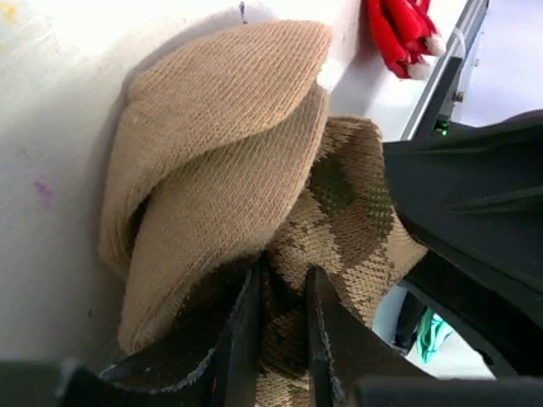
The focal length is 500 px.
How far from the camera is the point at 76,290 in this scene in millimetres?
93

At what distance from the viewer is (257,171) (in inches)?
3.92

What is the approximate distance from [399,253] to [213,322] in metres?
0.072

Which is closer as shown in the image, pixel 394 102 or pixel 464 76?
pixel 394 102

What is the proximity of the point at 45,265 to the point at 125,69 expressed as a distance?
1.40 inches

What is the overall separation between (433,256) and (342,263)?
48 millimetres

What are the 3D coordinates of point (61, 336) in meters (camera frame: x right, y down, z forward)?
(-0.038, 0.024, 0.093)

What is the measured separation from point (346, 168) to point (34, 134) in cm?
8.9

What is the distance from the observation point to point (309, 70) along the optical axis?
0.100 meters

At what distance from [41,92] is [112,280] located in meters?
0.042

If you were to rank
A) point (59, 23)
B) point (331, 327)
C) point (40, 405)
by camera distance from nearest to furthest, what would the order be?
point (40, 405)
point (59, 23)
point (331, 327)

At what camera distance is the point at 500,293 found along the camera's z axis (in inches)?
5.49

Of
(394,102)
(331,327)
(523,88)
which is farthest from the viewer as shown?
(523,88)

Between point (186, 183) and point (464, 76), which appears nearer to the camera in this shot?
point (186, 183)

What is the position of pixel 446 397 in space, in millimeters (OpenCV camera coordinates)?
(12, 13, 32)

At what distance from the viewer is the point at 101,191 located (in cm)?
9.1

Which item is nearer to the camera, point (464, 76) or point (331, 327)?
point (331, 327)

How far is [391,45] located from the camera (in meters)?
0.191

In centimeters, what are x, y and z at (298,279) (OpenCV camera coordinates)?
(0.8, 2.1, 13.8)

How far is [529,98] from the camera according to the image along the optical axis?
2.143 ft

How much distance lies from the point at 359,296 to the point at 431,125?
0.284 m

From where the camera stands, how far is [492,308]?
0.545 feet

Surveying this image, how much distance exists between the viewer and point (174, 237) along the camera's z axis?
0.314ft
